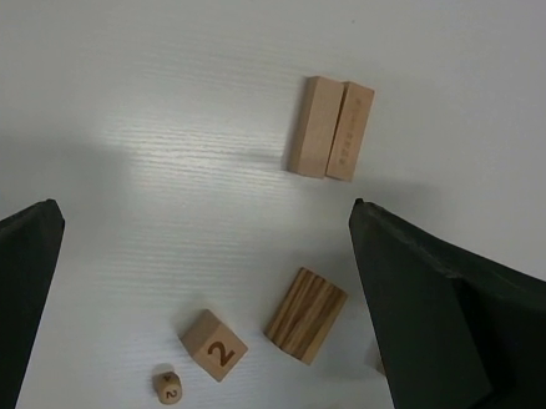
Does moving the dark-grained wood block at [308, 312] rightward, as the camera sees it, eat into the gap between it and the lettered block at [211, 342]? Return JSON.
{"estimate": "no"}
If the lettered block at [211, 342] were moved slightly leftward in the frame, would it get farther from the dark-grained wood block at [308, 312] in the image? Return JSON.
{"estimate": "yes"}
